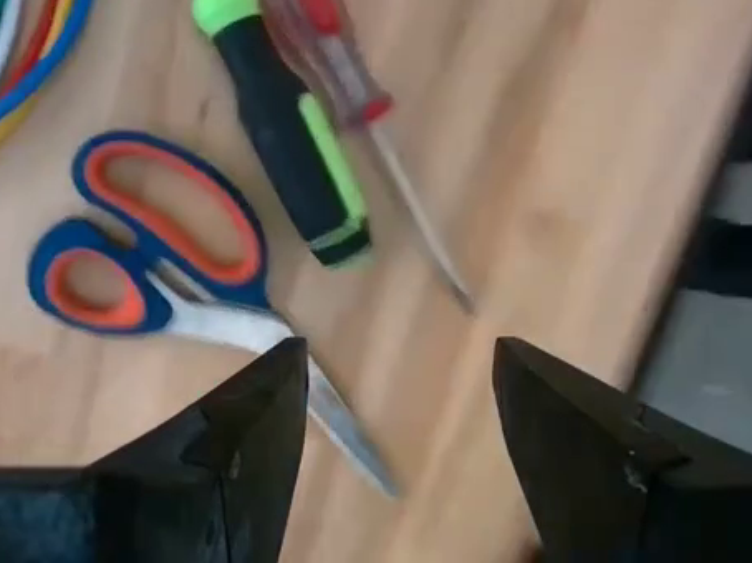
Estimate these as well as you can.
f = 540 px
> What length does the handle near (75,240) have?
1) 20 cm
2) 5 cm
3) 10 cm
2)
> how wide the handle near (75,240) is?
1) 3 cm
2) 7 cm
1)
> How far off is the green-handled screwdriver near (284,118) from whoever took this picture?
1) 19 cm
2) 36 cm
1)
